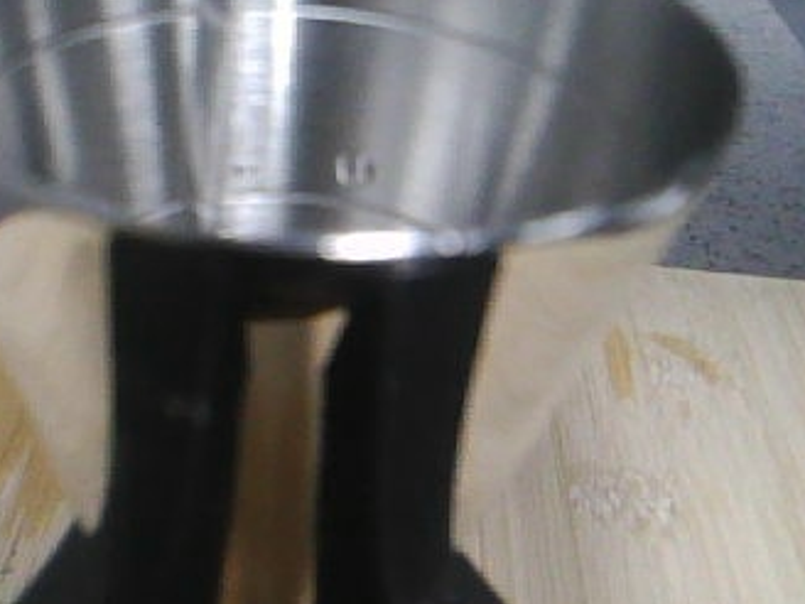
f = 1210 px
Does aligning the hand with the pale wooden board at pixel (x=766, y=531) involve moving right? yep
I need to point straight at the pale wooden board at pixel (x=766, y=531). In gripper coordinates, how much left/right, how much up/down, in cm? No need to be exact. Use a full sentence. To center the pale wooden board at pixel (x=766, y=531) on the tool axis, the gripper moves 9 centimeters to the right and 6 centimeters down.
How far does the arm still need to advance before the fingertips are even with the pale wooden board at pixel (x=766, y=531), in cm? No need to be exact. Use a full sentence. Only counting the approach direction, the pale wooden board at pixel (x=766, y=531) is forward of the fingertip plane by 9 centimeters.
